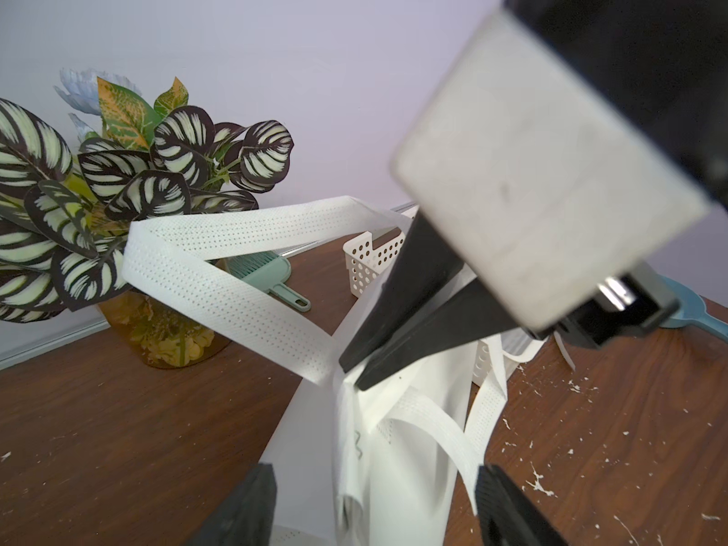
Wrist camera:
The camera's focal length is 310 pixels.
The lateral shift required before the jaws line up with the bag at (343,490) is 11 mm to the left.
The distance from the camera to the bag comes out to 101 mm.
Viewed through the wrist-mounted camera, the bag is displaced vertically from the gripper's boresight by 11 mm down.
